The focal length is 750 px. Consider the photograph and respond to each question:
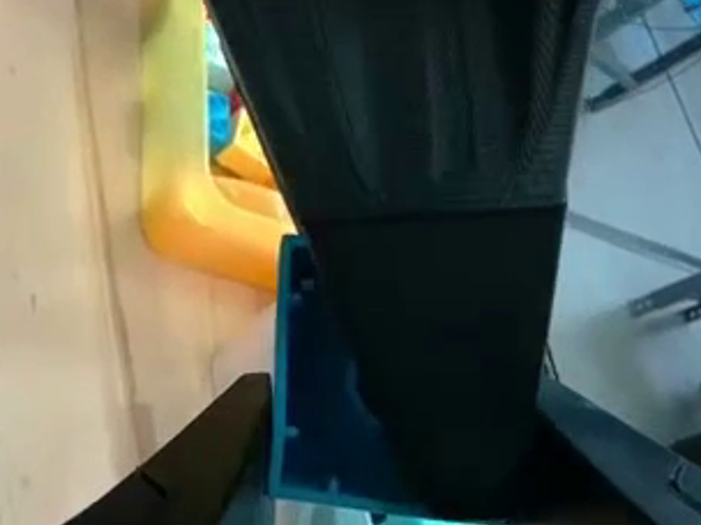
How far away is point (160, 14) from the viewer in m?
0.423

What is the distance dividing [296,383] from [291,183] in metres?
0.027

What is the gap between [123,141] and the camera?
39.3 cm

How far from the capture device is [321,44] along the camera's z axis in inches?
2.96

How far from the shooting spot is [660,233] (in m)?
3.458

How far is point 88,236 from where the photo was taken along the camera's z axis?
352mm

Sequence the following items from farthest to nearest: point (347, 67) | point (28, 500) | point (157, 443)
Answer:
point (157, 443)
point (28, 500)
point (347, 67)

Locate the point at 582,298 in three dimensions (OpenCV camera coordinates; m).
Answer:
(0.820, 0.128, 2.681)

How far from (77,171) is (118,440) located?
134 millimetres

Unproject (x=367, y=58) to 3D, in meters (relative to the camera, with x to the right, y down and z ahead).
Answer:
(0.002, -0.020, 0.076)

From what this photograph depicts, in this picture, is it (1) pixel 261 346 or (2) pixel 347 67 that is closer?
(2) pixel 347 67

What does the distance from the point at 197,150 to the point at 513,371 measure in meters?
0.296

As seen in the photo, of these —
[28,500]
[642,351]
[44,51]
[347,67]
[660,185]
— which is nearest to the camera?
[347,67]

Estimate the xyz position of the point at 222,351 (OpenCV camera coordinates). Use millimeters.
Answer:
(-65, 45, 379)

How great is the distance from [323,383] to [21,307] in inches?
10.19

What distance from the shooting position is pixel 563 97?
0.077m

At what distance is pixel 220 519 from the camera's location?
0.212ft

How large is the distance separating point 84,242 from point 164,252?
1.65 inches

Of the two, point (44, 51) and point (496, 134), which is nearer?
point (496, 134)

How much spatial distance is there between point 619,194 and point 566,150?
3451 millimetres

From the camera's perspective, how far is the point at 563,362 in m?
2.382

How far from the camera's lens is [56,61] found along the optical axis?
0.383m

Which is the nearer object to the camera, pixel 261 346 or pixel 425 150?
pixel 425 150
